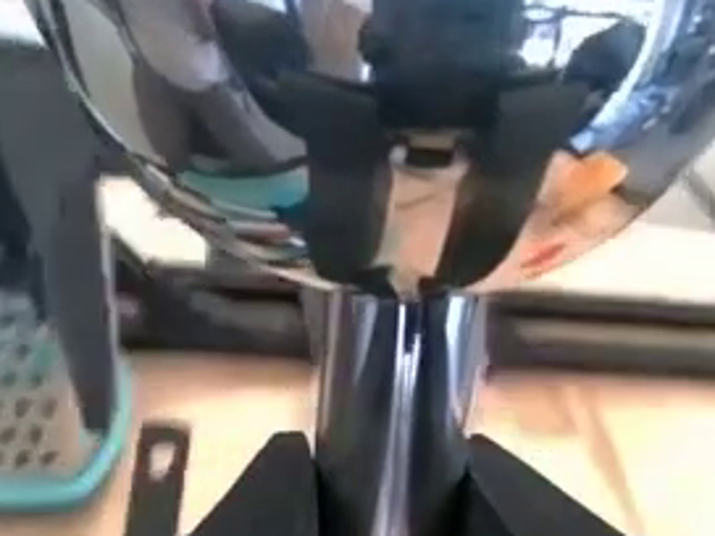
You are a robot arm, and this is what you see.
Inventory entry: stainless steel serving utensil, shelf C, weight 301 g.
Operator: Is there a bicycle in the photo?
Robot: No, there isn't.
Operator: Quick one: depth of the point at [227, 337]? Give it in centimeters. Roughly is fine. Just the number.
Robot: 56
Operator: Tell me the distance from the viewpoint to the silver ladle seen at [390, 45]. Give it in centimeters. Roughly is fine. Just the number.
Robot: 6
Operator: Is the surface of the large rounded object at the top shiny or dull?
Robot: It is shiny and reflects its surroundings.
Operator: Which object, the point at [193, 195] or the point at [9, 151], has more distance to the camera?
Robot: point at [9, 151]
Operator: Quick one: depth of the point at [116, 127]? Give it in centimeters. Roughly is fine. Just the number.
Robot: 7
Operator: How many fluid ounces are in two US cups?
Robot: Two US cups hold 16 US fluid ounces.
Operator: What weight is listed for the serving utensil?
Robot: The listed weight is 301 g.
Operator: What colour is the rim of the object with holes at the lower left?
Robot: Teal
